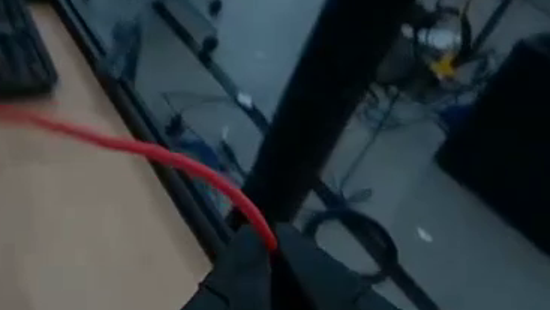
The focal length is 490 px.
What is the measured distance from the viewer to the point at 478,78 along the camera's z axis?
7.520ft

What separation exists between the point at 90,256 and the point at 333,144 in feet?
2.278

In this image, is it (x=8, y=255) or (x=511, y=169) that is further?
(x=511, y=169)

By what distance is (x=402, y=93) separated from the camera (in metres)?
2.342

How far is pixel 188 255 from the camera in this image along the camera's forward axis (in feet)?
1.184

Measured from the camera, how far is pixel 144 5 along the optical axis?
2.159 m

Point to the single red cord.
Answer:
(258, 214)

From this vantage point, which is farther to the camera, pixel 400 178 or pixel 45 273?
pixel 400 178

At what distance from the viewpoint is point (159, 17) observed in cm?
219.2

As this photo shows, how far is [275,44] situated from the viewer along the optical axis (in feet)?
7.770

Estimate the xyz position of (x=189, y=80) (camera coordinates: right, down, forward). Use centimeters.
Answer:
(-34.5, -29.8, 191.6)

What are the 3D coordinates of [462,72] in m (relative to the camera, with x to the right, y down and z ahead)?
(0.835, -0.371, 2.298)

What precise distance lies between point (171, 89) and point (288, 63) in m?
0.647

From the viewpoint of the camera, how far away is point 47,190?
355 mm

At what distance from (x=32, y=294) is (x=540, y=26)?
10.584ft

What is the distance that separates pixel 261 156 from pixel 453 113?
54.96 inches

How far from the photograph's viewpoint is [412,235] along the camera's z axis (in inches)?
66.54

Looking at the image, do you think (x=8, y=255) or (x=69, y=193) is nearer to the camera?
(x=8, y=255)
